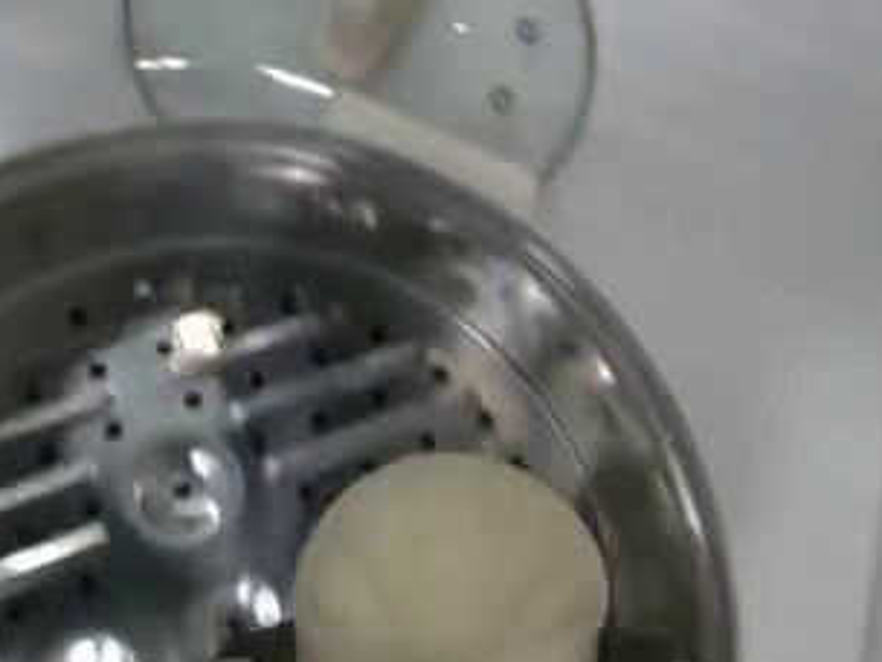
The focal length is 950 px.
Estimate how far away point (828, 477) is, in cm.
54.3
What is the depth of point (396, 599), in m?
0.217
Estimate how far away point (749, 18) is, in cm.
62.1
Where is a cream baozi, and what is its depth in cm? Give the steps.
Pixel: (445, 587)
Opposite edges: (294, 593), (607, 598)
Apparent size = √((607 - 294)² + (598 - 593)²) = 313 px
Actual size ≈ 7.4 cm
Distance from the camera = focal length × actual size / apparent size = 950 × 7.4 / 313 = 22.5 cm
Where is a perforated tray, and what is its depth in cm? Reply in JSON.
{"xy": [44, 553], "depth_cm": 32.1}
